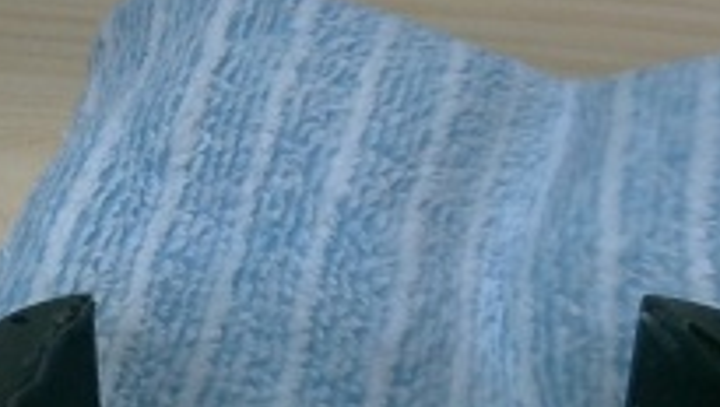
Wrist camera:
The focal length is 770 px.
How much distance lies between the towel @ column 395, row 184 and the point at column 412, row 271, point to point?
About 1.5 cm
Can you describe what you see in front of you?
A light blue towel with paler stripes fills most of the view, lying on a light wood-grain surface. Two dark gripper fingers show at the lower left and lower right corners.
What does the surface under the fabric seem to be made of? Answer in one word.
Wood
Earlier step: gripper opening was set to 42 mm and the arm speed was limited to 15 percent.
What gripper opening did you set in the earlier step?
The gripper opening was set to 42 mm.
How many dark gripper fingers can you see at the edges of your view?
Two fingers
